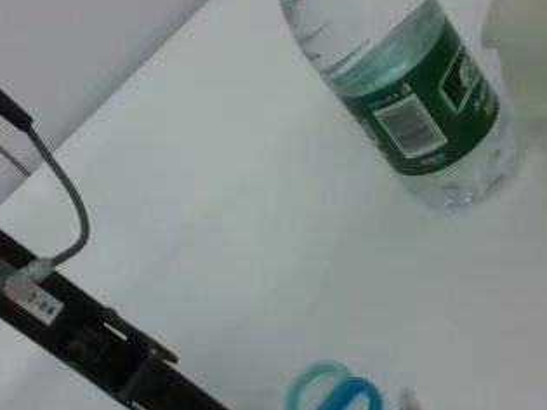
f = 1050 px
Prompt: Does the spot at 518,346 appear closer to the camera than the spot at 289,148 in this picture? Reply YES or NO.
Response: YES

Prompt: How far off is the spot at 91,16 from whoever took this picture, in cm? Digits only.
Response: 84.4

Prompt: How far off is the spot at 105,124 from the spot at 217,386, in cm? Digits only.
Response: 36.1

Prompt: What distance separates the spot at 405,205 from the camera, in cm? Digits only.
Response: 53.0

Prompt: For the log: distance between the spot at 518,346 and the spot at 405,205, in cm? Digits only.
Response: 12.5

